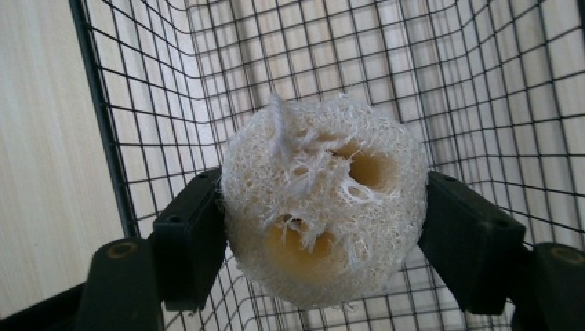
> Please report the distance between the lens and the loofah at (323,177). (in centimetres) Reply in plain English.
The loofah at (323,177) has a depth from the camera of 7.0 cm.
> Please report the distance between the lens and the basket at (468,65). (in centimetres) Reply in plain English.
The basket at (468,65) has a depth from the camera of 15.5 cm.
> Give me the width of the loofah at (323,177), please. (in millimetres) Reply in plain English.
Measured across, the loofah at (323,177) comes to 50 mm.
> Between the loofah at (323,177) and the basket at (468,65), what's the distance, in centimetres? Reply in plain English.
The segment joining the loofah at (323,177) and the basket at (468,65) has a length of 13.2 cm.
